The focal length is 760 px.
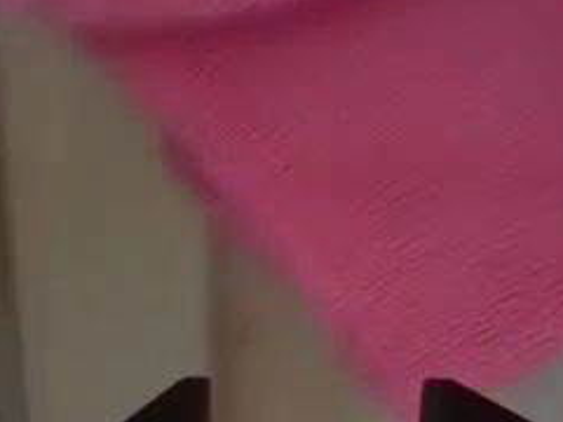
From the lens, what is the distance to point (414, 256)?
176mm

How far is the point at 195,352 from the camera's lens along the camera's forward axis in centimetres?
19.7

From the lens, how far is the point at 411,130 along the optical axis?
6.78 inches

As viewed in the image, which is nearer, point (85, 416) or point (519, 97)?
point (519, 97)

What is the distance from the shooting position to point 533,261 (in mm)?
169

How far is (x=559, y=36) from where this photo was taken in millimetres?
161

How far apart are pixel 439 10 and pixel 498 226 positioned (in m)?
0.048

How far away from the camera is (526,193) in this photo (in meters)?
0.167

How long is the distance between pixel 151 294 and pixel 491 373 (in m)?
0.087

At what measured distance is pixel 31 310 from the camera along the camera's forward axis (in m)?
0.209

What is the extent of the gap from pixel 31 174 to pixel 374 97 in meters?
0.093

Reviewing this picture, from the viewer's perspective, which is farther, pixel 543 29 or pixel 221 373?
pixel 221 373

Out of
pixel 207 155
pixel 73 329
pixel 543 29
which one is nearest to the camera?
pixel 543 29

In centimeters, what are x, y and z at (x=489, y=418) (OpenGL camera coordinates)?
(2.4, -2.5, -8.8)

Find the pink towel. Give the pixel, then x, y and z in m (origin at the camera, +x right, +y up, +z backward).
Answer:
(514,97), at (0.049, 0.024, -0.165)

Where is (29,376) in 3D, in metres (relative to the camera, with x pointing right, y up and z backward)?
(-0.073, -0.048, -0.213)

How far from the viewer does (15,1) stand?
0.638 ft

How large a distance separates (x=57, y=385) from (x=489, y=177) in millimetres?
130
